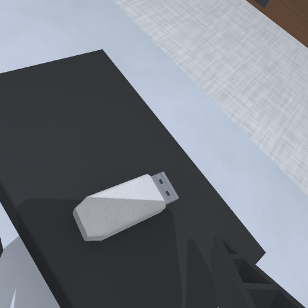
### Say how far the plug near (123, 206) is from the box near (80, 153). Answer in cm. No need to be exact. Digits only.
3

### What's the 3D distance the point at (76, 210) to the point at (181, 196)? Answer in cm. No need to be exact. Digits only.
5

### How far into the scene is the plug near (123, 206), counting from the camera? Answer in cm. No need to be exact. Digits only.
11

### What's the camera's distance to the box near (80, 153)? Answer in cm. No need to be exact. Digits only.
13

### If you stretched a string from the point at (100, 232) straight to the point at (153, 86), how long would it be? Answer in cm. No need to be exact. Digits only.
14

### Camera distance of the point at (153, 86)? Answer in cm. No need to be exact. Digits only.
22

